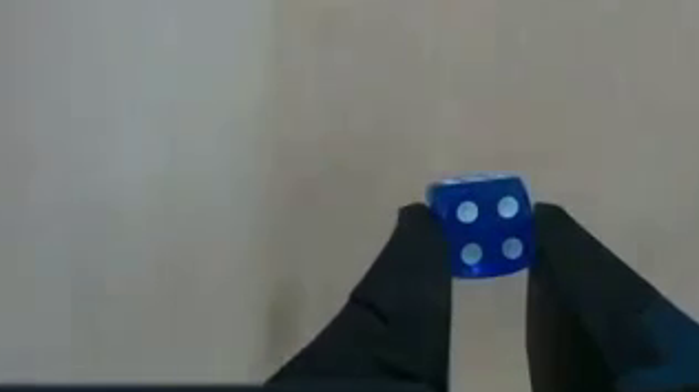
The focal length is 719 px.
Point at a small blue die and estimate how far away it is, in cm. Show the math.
Position in the image: (478, 231)
Edges: (446, 231), (531, 222)
Size in pixels = sqrt((531 - 446)**2 + (231 - 222)**2) = 85 px
Physical size ~ 1.2 cm
Distance = focal length * physical size / size in pixels = 719 * 1.2 / 85 = 10.2 cm
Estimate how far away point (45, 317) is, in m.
0.140
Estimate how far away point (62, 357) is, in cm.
14.0
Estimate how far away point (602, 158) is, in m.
0.149
